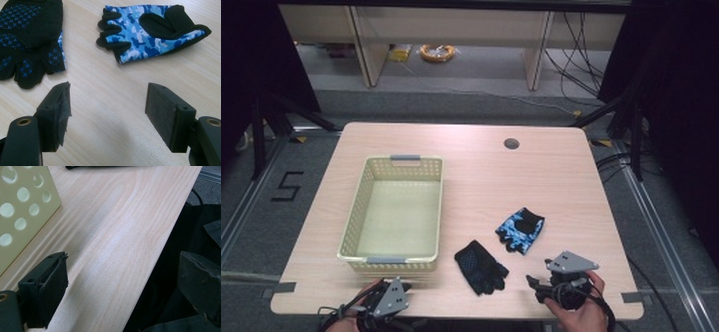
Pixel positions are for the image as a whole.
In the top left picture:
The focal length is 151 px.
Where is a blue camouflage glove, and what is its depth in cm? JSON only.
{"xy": [152, 31], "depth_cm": 17.2}
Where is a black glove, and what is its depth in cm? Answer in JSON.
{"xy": [22, 38], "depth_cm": 16.7}
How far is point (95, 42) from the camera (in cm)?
18.2
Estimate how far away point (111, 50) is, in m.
0.177
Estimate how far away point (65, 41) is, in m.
0.180
